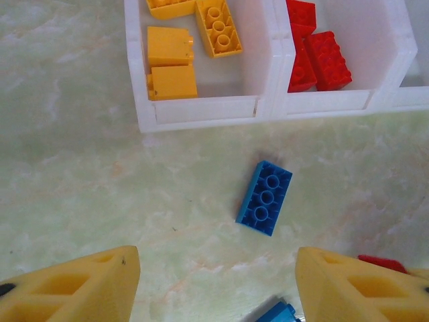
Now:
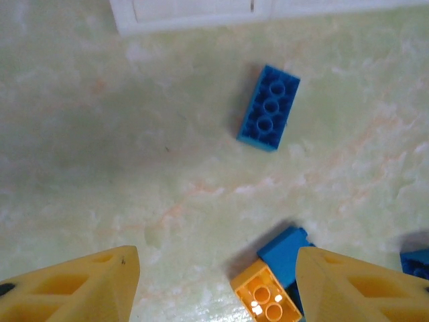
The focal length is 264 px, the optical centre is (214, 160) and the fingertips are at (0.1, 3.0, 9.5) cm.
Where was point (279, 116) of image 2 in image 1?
[274, 204]
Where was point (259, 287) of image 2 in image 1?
out of view
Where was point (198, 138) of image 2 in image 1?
[202, 219]
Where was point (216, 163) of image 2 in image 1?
[216, 242]
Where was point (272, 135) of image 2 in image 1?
[267, 222]
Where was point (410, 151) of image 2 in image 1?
[383, 233]
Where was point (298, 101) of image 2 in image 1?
[290, 188]
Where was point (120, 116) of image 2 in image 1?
[133, 197]
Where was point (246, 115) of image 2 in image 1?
[245, 201]
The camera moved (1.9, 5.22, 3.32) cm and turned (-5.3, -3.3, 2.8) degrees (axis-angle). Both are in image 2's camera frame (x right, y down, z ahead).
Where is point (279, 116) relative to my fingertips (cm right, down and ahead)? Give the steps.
In image 1: (274, 204)
Lens distortion: small
With the camera's turn undone = (274, 204) rotated by (5.3, 3.3, -2.8) degrees = (291, 176)
Parallax in y = 176 − 116 = 60 px
Pixels from centre = 176 − 160 = 16 px
Depth = (focal length × move down − pixels from centre × move ahead) ÷ parallax = (264 × 5.22 − 16 × 3.32) ÷ 60 = (1378.08 − 53.12) ÷ 60 = 1324.96 ÷ 60 = 22.1 cm
Right of the camera = (x − centre x) × depth ÷ focal length = (279 − 214) × 22.1 ÷ 264 = 5.4 cm
Down from the camera = (y − centre y) × depth ÷ focal length = (116 − 160) × 22.1 ÷ 264 = -3.7 cm
Offset = (right, down, depth) − fingertips = (5.4, -3.7, 22.1) − (0.1, 3.0, 9.5) = (5.3, -6.7, 12.6) cm
Between the fingers? no
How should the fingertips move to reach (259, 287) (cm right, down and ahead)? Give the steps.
In image 1: out of view, so can't triangulate
Estimated depth ≈ 19.8 cm
Right of the camera = (x − centre x) × depth ÷ focal length = (259 − 214) × 19.8 ÷ 264 = 3.4 cm
Down from the camera = (y − centre y) × depth ÷ focal length = (287 − 160) × 19.8 ÷ 264 = 9.5 cm
Offset = (right, down, depth) − fingertips = (3.4, 9.5, 19.8) − (0.1, 3.0, 9.5) = (3.3, 6.5, 10.3) cm
Between the fingers? no
